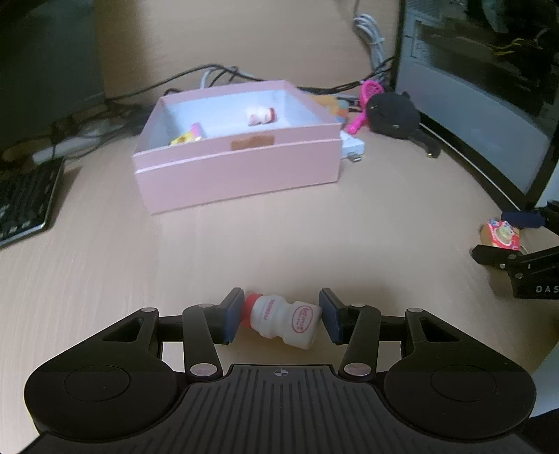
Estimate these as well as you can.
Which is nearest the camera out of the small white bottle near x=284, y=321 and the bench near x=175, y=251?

Looks like the small white bottle.

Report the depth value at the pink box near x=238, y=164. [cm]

Approximately 22.5 cm.

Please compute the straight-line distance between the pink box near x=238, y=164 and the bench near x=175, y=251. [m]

About 0.093 m.

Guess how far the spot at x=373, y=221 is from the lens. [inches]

Approximately 9.1 in.

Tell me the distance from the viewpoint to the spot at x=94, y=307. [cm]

It's roughly 16.2 cm from the lens.

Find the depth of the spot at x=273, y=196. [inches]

Around 10.1 in.

